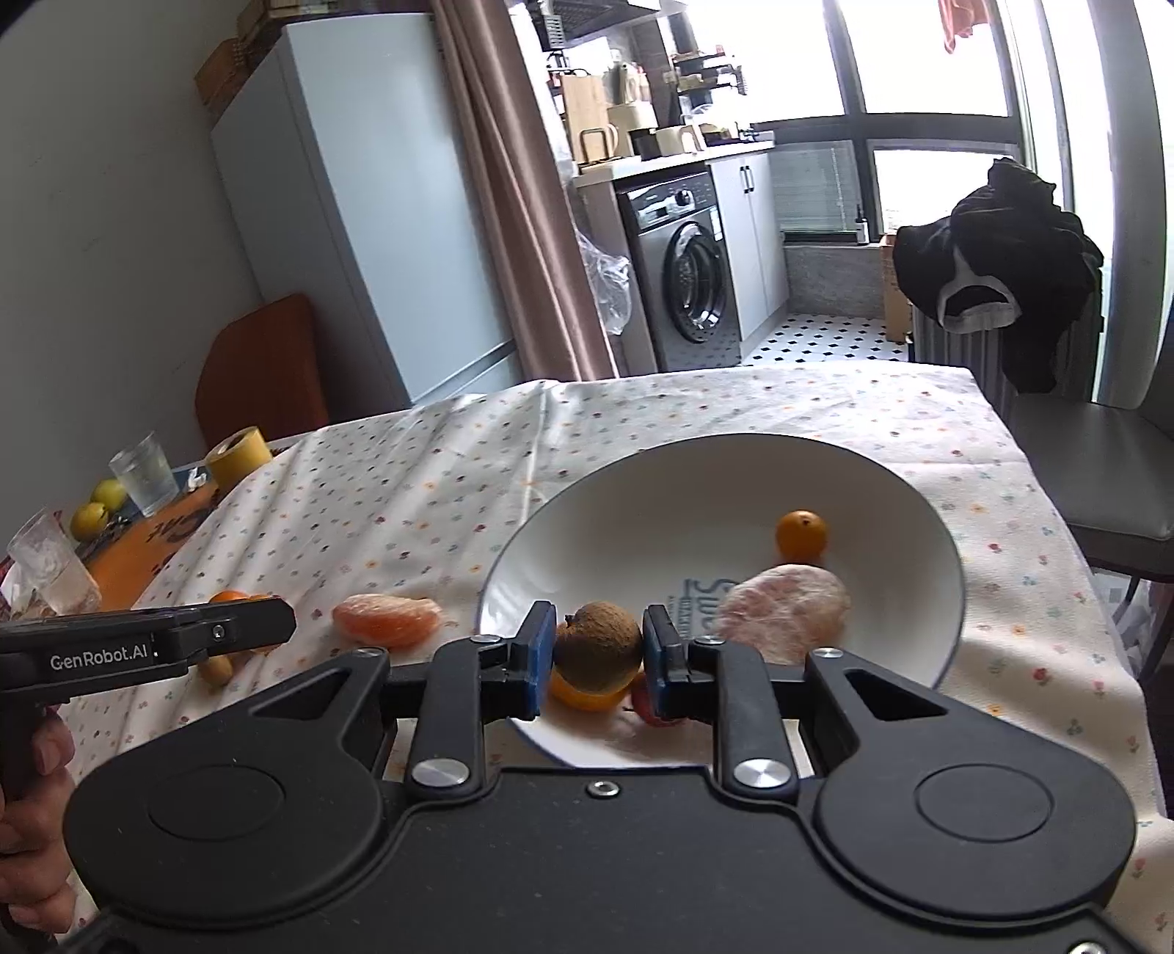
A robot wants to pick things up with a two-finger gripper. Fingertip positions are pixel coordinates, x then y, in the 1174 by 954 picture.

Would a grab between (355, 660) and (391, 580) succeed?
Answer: Yes

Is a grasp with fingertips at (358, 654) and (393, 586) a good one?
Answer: Yes

